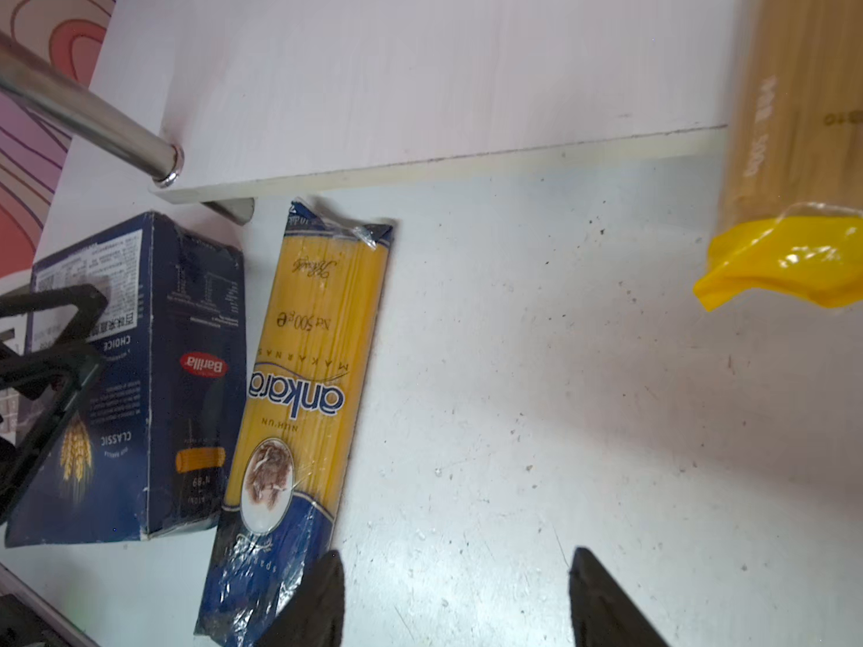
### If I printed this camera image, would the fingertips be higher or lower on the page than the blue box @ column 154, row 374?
lower

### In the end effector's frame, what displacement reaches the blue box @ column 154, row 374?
18.8 centimeters left, 3.5 centimeters down, 14.7 centimeters forward

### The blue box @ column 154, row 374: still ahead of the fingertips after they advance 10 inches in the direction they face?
no

